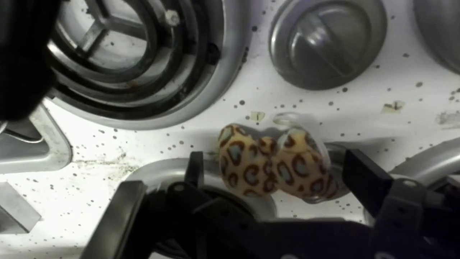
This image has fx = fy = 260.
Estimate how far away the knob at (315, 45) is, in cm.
11.7
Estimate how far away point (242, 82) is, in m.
0.146
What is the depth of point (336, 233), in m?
0.084
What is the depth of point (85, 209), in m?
0.241
